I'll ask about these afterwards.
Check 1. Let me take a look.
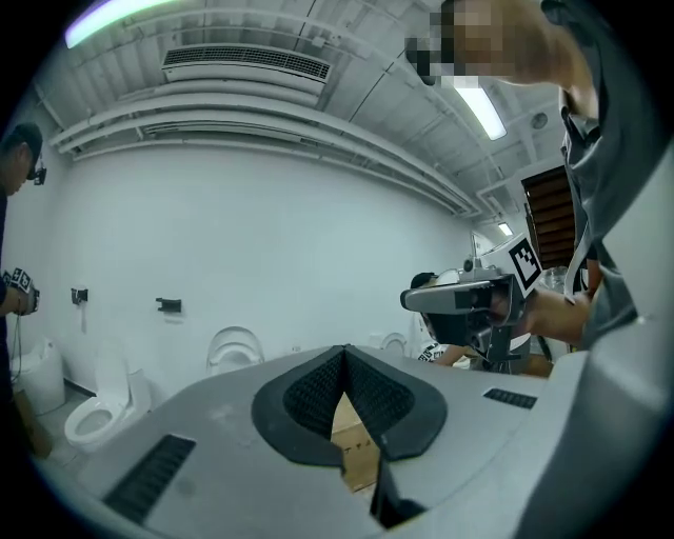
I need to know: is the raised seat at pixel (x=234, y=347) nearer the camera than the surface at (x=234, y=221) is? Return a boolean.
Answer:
true
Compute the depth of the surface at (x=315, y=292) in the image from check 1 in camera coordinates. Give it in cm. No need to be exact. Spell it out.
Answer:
one hundred twenty-eight centimetres
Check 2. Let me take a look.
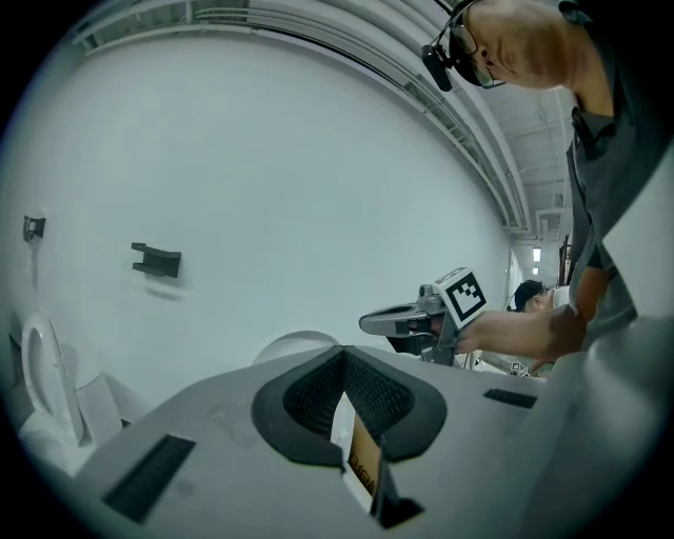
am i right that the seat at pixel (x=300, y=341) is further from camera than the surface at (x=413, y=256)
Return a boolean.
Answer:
false
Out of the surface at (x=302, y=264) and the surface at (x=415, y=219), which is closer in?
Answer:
the surface at (x=302, y=264)
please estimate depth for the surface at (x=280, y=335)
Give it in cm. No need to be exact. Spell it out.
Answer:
thirty-seven centimetres
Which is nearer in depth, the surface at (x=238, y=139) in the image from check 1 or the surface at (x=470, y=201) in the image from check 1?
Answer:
the surface at (x=238, y=139) in the image from check 1
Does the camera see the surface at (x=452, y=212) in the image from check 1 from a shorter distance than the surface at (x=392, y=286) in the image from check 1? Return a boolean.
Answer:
false
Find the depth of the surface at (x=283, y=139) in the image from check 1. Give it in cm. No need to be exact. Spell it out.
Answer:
one hundred twenty-five centimetres
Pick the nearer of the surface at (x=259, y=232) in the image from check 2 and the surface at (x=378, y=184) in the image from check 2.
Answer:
the surface at (x=259, y=232) in the image from check 2
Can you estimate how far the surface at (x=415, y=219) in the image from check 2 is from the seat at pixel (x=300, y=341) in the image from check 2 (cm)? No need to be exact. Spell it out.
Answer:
eighty-nine centimetres
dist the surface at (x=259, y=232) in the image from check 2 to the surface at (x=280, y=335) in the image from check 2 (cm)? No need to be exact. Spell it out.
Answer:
thirty-eight centimetres
